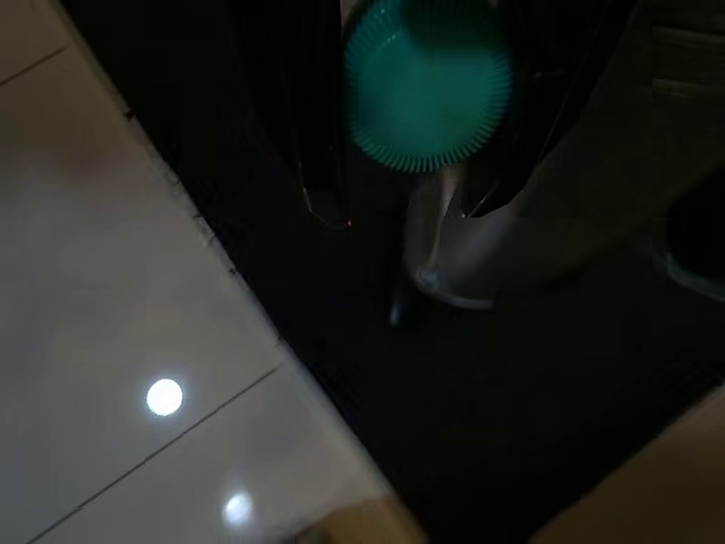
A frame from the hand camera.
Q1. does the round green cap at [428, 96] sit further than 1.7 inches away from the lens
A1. Yes.

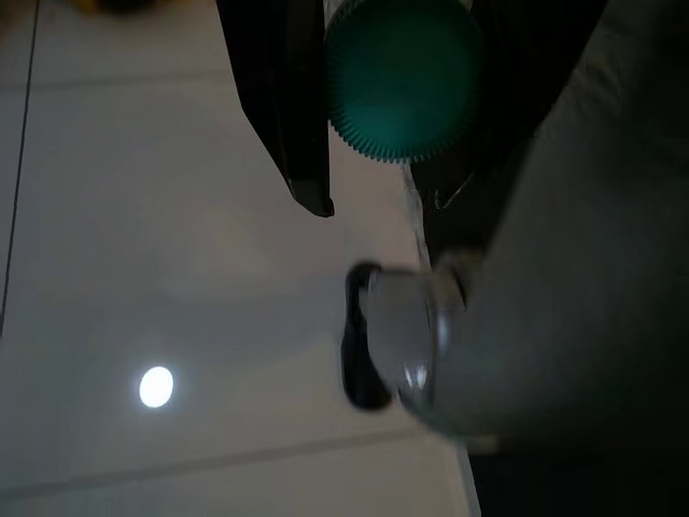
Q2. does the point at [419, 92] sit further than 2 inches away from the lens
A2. Yes.

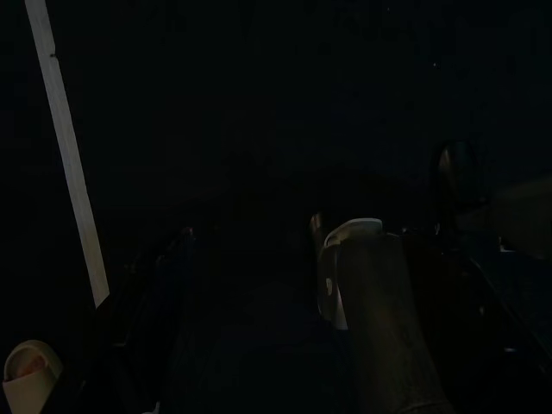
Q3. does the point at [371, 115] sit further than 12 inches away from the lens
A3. Yes.

